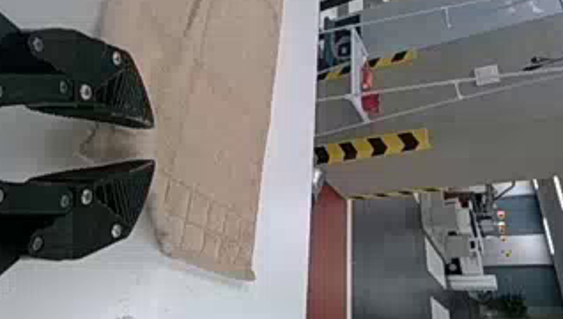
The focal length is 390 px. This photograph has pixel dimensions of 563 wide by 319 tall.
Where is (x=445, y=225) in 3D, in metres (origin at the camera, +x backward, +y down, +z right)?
(-6.635, 1.140, 2.821)

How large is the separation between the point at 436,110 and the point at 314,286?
4.466ft

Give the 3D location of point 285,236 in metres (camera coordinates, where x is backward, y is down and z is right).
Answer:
(-0.541, 0.107, 0.006)

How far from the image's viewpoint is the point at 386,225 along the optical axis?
4406 mm

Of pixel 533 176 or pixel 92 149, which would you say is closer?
pixel 92 149

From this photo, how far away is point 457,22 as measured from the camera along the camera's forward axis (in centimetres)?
236.8

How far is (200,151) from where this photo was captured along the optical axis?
0.41 m

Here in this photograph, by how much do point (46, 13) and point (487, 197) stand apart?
38.298ft

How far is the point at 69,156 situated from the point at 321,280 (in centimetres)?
257.5

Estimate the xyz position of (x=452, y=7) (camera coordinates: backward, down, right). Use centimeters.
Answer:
(-234.6, -94.8, 107.0)

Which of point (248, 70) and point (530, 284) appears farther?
point (530, 284)

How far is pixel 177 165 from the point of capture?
1.222ft

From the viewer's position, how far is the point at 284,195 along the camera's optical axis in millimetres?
555

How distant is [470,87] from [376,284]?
86.81 inches

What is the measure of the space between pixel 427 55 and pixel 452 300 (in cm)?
716.1

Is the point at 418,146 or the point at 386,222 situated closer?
the point at 418,146

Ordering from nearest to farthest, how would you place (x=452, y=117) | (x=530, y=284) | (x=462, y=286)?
(x=452, y=117) < (x=462, y=286) < (x=530, y=284)

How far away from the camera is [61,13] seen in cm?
28.7

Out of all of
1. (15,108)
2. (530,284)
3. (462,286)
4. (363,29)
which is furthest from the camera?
(530,284)

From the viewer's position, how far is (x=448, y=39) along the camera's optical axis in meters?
2.43

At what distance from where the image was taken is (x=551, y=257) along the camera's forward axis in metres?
11.83

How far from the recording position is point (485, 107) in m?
2.11

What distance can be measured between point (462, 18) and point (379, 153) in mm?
996
